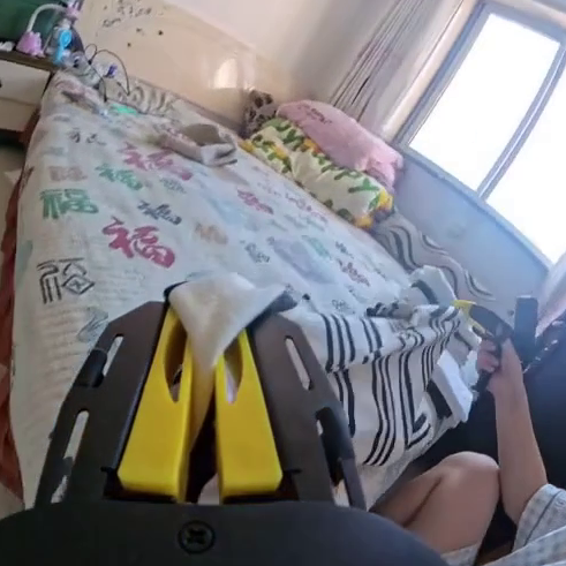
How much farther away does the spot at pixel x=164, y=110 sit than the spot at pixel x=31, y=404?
My estimate is 1.18 metres.

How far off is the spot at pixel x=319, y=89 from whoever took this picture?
It's about 2.53 metres away.

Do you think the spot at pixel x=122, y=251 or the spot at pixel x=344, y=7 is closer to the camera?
The spot at pixel x=122, y=251.

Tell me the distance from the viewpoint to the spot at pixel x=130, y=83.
The camera is 1.39 metres from the spot at pixel x=130, y=83.

